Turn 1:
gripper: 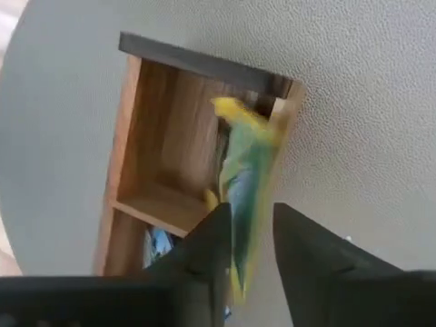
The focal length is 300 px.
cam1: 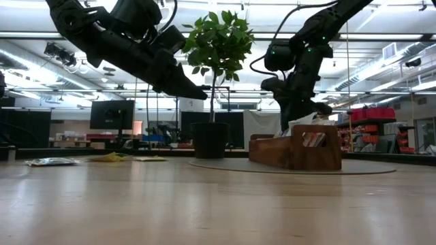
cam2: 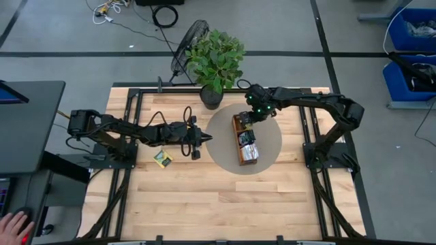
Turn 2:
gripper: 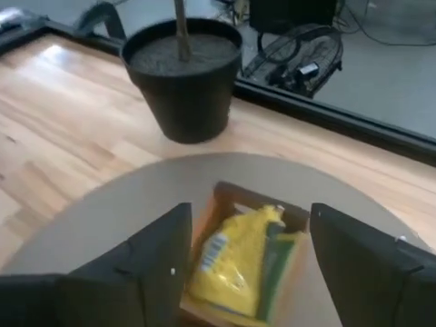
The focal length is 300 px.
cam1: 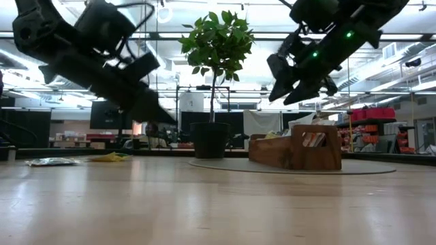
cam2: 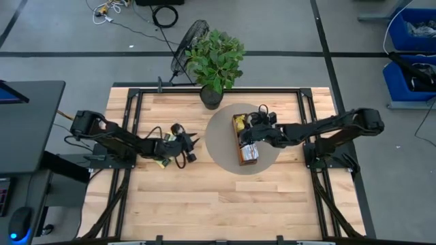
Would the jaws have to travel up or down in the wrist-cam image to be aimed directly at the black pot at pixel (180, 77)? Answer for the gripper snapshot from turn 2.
Up.
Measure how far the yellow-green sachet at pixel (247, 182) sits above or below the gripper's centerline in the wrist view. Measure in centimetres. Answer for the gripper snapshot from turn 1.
Up 0.3 centimetres.
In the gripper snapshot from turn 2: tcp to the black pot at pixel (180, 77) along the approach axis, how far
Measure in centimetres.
16.4 centimetres.
